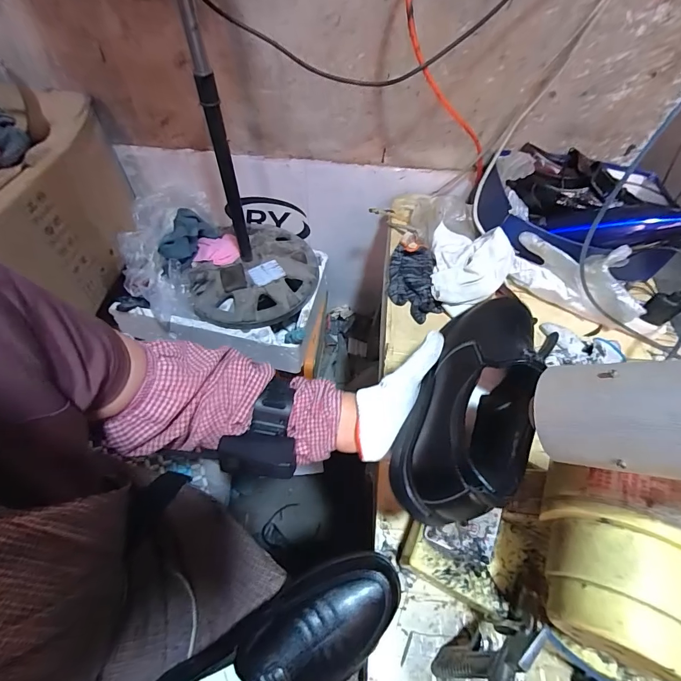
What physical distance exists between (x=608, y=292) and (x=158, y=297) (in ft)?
2.71

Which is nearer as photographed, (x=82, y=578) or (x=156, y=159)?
(x=82, y=578)

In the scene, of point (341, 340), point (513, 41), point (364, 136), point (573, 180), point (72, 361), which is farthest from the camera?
point (341, 340)

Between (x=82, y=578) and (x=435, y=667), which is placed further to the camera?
(x=435, y=667)

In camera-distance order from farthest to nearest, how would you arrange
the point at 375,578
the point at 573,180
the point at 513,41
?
the point at 573,180, the point at 513,41, the point at 375,578

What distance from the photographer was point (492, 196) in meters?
0.67

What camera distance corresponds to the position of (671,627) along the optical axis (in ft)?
0.81

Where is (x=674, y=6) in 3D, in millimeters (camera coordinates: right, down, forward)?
(491, -490, 552)

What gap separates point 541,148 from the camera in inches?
29.01

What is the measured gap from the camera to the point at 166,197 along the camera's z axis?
2.844ft

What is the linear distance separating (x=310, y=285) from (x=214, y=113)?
0.36 metres

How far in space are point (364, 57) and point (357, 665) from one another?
0.84 metres

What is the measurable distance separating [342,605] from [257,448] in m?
0.17

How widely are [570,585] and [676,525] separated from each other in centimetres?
8.5

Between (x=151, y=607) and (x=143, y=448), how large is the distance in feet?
0.55

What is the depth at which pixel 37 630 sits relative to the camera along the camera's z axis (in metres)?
0.22

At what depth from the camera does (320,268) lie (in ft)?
2.84

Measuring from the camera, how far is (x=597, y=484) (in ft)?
0.98

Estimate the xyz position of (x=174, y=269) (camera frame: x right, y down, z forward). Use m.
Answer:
(-0.360, -0.153, 0.815)

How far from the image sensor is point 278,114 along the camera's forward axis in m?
0.73

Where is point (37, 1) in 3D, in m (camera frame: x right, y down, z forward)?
(-0.505, -0.564, 0.626)

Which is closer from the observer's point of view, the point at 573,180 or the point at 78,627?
the point at 78,627

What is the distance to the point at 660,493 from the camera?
0.28 meters
